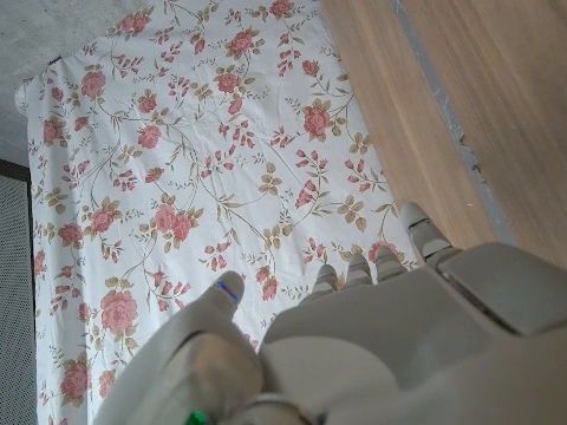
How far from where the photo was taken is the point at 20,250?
121.3 cm

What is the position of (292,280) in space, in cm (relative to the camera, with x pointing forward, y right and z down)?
(48.5, 1.7, 11.8)

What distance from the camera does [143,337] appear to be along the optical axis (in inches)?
20.70

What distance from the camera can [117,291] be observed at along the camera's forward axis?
0.558 m

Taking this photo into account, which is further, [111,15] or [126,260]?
[111,15]

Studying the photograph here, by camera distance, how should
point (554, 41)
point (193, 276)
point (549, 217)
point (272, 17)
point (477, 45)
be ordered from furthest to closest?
point (272, 17), point (193, 276), point (477, 45), point (549, 217), point (554, 41)

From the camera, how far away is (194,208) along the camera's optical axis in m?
0.570

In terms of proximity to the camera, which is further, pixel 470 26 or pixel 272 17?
pixel 272 17

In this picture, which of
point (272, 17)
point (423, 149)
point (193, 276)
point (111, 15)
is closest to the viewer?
point (423, 149)

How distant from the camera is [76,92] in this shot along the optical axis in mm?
765

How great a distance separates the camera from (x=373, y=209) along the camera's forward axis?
1.583ft

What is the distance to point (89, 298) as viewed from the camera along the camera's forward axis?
0.577m

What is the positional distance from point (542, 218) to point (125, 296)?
648mm

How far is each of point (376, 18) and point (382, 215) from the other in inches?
11.02

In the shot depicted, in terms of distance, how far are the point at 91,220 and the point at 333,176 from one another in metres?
0.554

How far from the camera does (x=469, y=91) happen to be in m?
0.191

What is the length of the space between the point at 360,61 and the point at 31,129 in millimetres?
901

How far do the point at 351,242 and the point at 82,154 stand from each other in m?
0.688

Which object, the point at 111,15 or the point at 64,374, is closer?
the point at 64,374

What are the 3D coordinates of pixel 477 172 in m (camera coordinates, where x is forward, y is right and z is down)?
(0.207, 0.158, -0.029)

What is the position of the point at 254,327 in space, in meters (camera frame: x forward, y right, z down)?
(0.479, -0.053, 0.197)

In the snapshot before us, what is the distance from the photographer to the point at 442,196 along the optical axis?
11.01 inches

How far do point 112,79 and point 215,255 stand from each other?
559 mm
